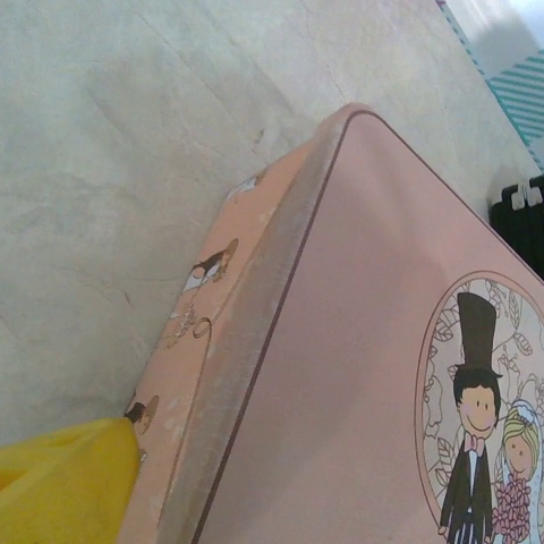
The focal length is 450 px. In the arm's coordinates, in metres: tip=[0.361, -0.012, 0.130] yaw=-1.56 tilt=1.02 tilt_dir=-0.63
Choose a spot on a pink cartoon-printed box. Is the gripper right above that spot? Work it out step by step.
Pink cartoon-printed box: pixel (363, 376)
Going straight down, the gripper lands at: (273, 437)
Gap right in the image ≈ 0.031 m
Gap up in the image ≈ 0.016 m
Image right, in the arm's axes = (cos(yaw), sin(yaw)) = (cos(-1.56), sin(-1.56)) = (0.011, -1.000)
Image up, in the arm's axes = (-sin(yaw), cos(yaw)) = (1.000, 0.011)
Move = gap right × image right + gap up × image up = 0.031 × (0.011, -1.000) + 0.016 × (1.000, 0.011) = (0.016, -0.031) m
New position = tip + move = (0.361, -0.012) + (0.016, -0.031) = (0.377, -0.043) m
Distance to move = √(0.016² + (-0.031)²) = 0.035 m
Lined up (within 0.02 m)? 0.035 ≥ 0.02, so no
